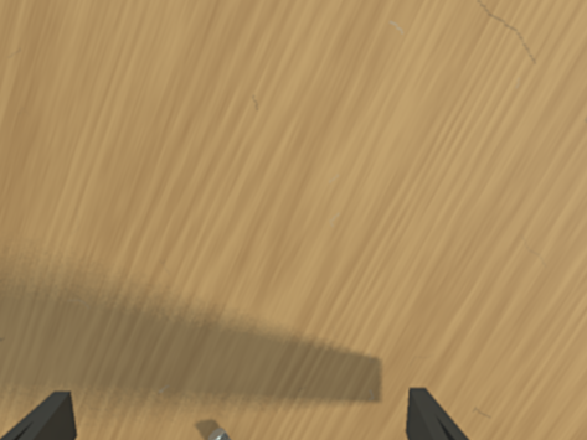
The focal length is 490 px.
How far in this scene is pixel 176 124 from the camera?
0.113 metres

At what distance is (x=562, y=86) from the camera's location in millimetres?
106

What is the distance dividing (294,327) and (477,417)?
0.175 ft

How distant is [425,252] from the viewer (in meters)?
0.117

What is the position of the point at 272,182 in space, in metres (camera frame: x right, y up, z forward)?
(-0.005, 0.009, 0.115)

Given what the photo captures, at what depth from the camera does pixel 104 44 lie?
0.109 meters

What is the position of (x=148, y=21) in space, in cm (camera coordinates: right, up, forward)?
(-3.2, 4.4, 10.7)

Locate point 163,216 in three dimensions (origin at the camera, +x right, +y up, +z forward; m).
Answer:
(-0.032, 0.001, 0.119)

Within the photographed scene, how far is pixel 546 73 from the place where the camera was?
0.347ft

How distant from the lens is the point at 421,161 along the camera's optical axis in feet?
0.368

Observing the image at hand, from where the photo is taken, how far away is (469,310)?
0.395 feet

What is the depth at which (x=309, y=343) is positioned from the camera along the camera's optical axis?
12.5 centimetres

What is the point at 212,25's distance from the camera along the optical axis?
107 millimetres
